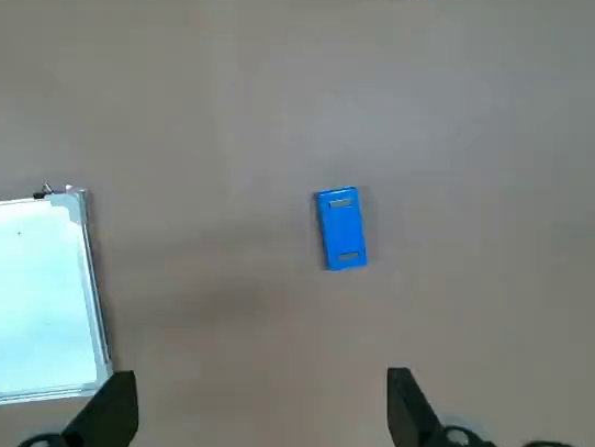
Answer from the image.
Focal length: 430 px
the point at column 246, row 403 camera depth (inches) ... 24.7
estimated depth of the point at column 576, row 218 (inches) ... 23.8
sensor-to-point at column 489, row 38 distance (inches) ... 22.6
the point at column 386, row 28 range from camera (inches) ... 22.5
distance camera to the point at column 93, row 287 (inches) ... 23.5
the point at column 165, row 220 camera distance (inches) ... 23.4
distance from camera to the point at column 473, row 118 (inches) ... 23.1
